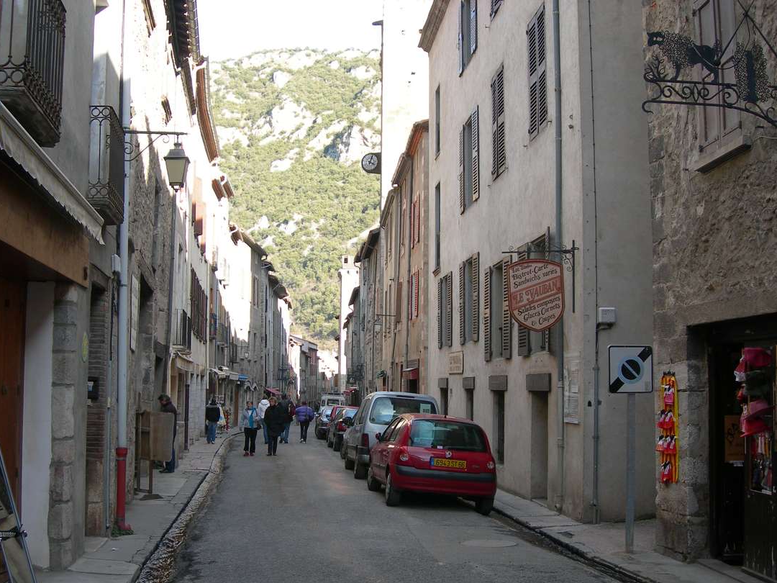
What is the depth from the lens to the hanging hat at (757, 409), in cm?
833.6
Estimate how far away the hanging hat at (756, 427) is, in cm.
839.8
